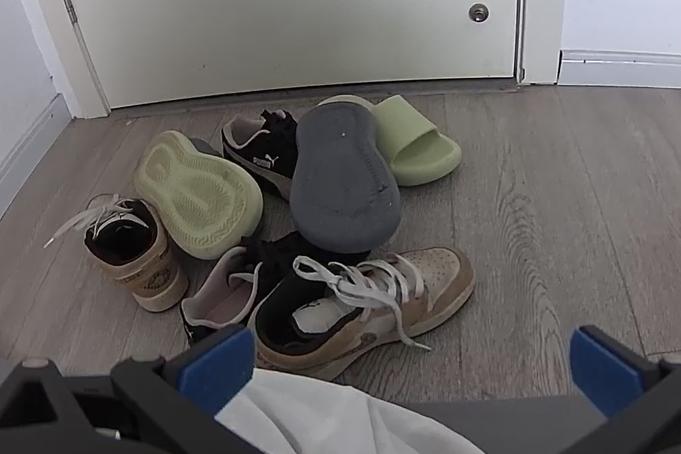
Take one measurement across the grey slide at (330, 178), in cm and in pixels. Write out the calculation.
Physical size ≈ 10.9 cm
Endpoints: (293, 178), (394, 178)
Apparent size = 394 - 293 = 101 px
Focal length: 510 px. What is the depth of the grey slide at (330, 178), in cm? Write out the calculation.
Distance = focal length * physical size / apparent size = 510 * 10.9 / 101 = 55.0 cm
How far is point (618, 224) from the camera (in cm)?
60.7
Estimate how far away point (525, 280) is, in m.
0.56
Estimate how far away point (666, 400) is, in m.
0.08
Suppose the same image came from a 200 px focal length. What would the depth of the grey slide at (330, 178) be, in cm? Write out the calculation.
Distance = focal length * physical size / apparent size = 200 * 10.9 / 101 = 21.6 cm
